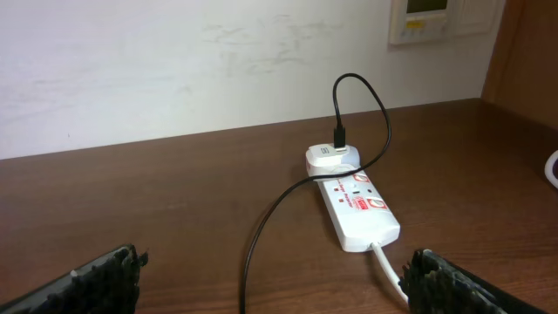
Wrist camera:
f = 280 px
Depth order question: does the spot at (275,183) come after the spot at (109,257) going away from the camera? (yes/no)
Yes
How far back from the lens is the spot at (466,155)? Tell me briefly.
0.458 metres.
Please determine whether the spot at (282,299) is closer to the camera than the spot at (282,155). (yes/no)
Yes
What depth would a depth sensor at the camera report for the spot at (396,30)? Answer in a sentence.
The camera is 0.559 metres from the spot at (396,30).
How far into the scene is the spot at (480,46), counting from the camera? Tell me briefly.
Depth: 0.605 metres.
